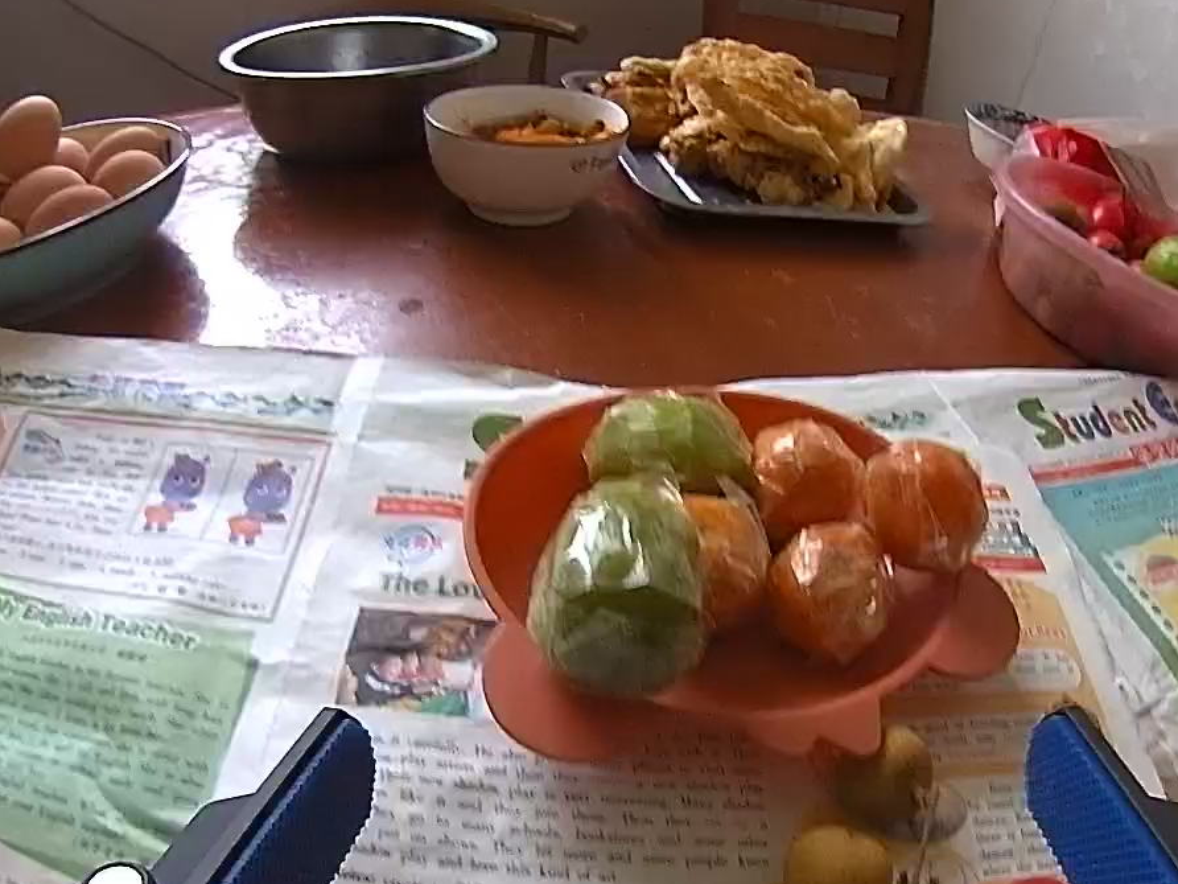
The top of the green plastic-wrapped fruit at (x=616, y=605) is 0.07 meters above the table.
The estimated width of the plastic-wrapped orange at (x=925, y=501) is 0.04 meters.
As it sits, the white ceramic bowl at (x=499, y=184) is 0.06 meters tall.
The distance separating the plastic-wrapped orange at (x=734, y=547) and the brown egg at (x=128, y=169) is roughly 0.36 meters.
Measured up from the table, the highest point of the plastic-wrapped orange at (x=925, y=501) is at 0.06 meters.
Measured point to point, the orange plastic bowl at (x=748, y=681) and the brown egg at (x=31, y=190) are 0.41 meters apart.
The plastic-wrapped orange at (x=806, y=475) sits 0.25 meters from the camera.
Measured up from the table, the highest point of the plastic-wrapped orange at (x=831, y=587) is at 0.04 meters.
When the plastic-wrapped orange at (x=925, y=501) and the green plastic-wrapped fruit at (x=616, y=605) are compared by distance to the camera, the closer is the green plastic-wrapped fruit.
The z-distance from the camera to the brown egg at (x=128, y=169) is 0.32 meters.
